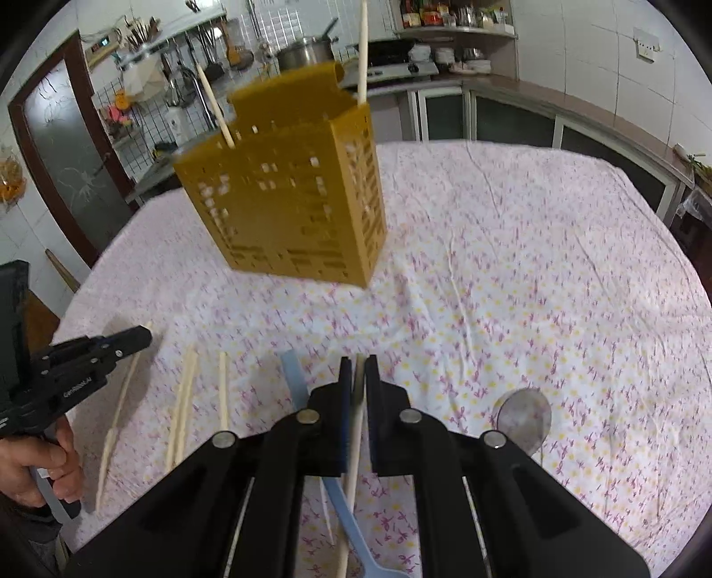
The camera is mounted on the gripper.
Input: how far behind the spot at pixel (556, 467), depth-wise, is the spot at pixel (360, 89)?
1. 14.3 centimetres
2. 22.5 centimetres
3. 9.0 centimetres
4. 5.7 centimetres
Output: 4. 5.7 centimetres
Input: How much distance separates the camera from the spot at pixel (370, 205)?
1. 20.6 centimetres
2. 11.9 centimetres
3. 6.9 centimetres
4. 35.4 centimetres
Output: 1. 20.6 centimetres
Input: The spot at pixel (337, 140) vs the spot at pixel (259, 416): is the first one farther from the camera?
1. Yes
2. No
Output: 2. No
